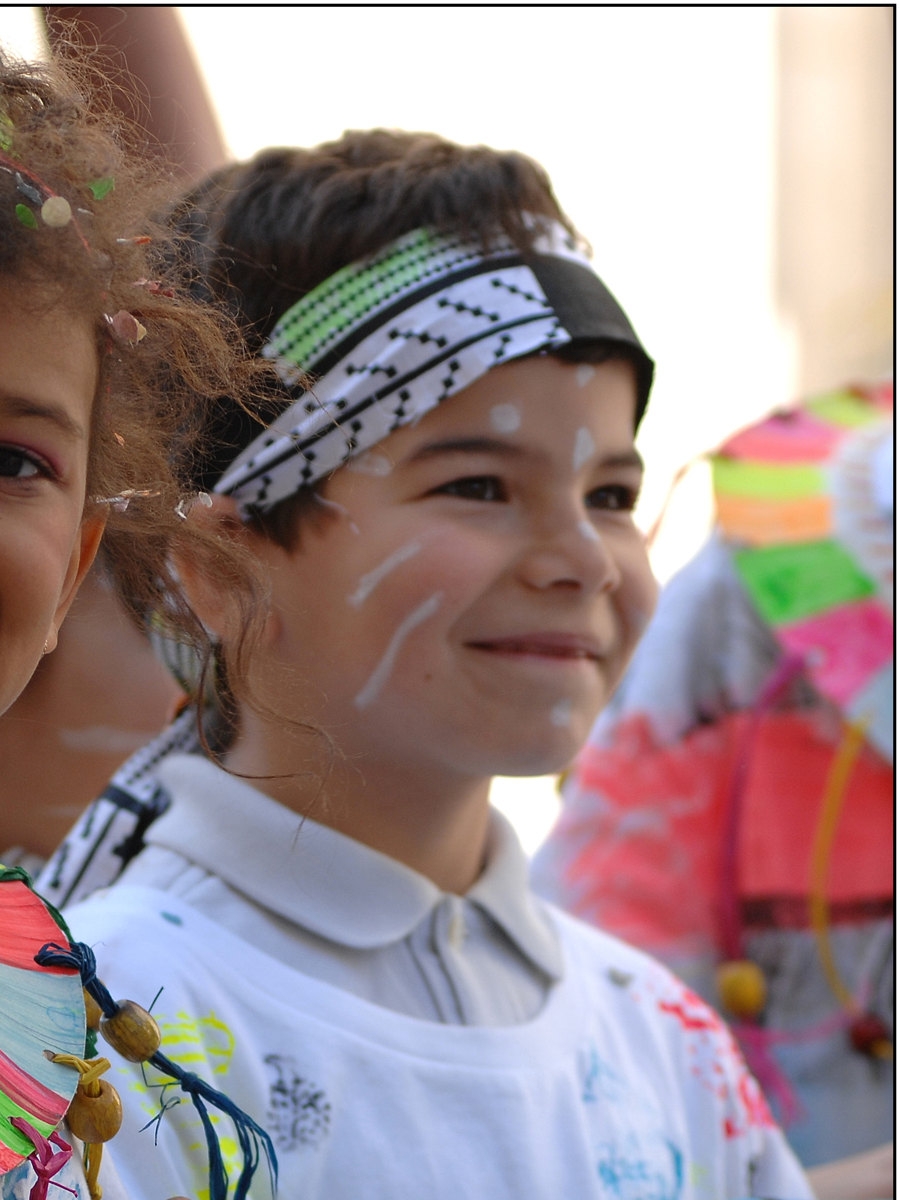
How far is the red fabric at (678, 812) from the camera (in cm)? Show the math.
Endpoints: (532, 864), (893, 862)
True size ~ 12.4 cm
Size in the image = sqrt((893 - 532)**2 + (864 - 862)**2) = 361 px
Focal length ~ 7570 px
Depth = focal length * true size / size in the image = 7570 * 12.4 / 361 = 260.0 cm
